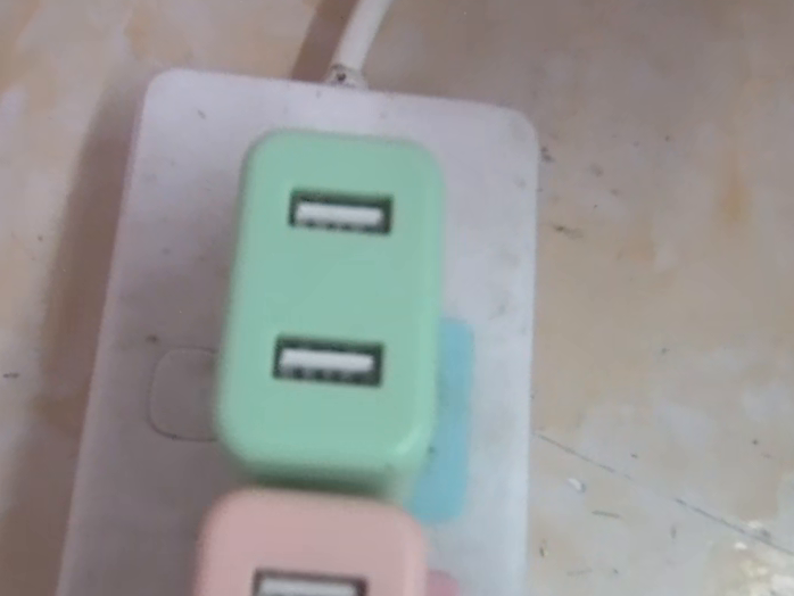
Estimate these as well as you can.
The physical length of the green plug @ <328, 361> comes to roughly four centimetres.
